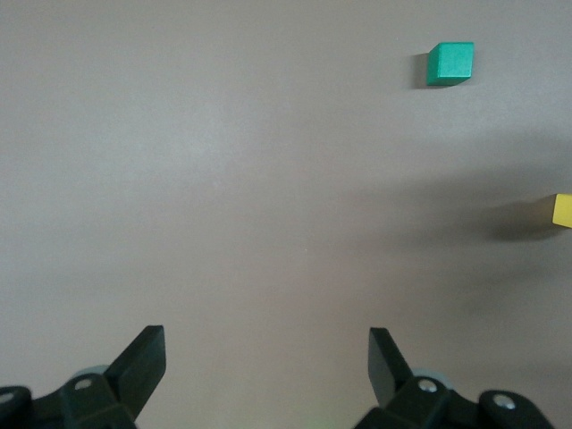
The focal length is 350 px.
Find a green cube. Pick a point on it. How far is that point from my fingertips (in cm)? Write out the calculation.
Where the fingertips would meet: at (266, 349), depth ≈ 16.4 cm
Green cube: at (449, 63), depth ≈ 49.8 cm
Forward = object depth - fingertip depth = 49.8 - 16.4 = 33.4 cm
Right of the fingertips ≈ 24.3 cm
Down from the fingertips ≈ -28.6 cm
Distance = sqrt(forward^2 + right^2 + down^2) = sqrt(33.4^2 + 24.3^2 + (-28.6)^2) = 50.2 cm
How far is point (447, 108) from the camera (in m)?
0.551
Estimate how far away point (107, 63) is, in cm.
57.0
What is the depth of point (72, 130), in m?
0.591
